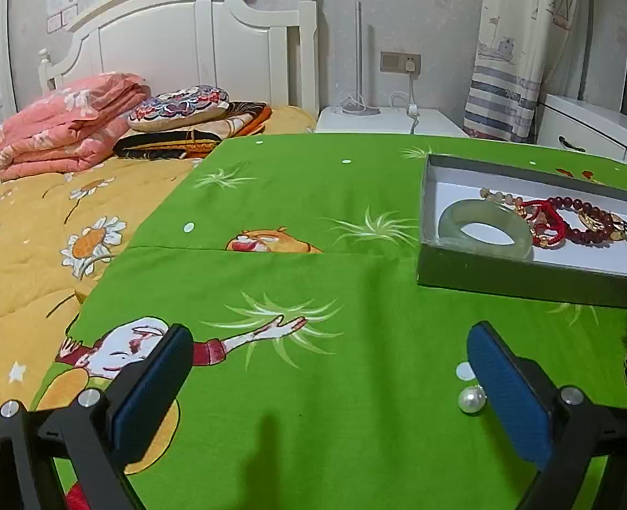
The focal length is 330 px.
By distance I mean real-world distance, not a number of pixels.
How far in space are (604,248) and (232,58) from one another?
1442 millimetres

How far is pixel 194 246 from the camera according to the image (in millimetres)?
264

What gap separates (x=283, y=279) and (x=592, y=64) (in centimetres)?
122.0

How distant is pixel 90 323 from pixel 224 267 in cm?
11.1

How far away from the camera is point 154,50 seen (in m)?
1.189

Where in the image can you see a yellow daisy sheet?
[35,235]

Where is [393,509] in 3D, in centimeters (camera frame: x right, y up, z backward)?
(3.2, -10.8, -10.8)

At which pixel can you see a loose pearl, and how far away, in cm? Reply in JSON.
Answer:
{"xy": [471, 400], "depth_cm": 13.8}

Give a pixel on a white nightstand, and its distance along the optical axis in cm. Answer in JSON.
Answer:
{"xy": [375, 119], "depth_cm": 116.3}

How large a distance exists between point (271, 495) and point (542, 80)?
1.133 m

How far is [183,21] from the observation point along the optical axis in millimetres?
1112

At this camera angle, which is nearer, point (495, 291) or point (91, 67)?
point (495, 291)

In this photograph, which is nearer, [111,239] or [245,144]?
[245,144]

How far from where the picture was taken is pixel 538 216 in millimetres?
259

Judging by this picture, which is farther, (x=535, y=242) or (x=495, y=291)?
(x=535, y=242)

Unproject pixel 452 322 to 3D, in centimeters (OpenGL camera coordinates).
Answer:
(8.4, -4.2, -18.9)

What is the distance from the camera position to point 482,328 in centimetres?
10.4

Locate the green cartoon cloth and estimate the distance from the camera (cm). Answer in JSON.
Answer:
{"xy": [311, 365], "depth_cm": 17.3}

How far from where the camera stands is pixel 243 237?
270 millimetres

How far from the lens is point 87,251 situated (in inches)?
21.86

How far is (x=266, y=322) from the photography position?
0.652 feet
